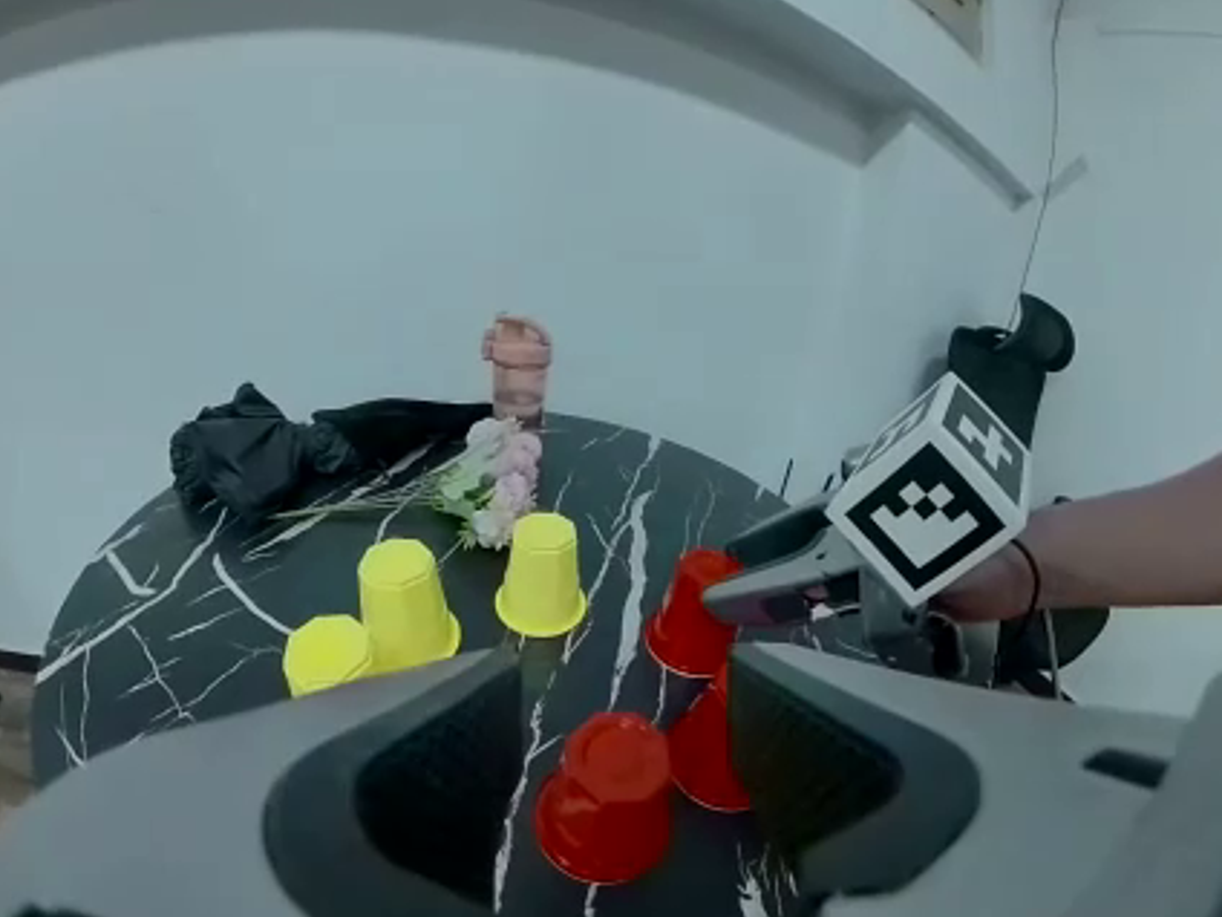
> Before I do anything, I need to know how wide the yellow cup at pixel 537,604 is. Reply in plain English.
To fit around the yellow cup at pixel 537,604, the fingers should spread 5.4 cm.
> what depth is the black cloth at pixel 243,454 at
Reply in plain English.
The scene depth at the black cloth at pixel 243,454 is 36.1 cm.
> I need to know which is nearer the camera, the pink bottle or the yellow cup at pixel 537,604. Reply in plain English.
Between the pink bottle and the yellow cup at pixel 537,604, the lens is nearest to the yellow cup.
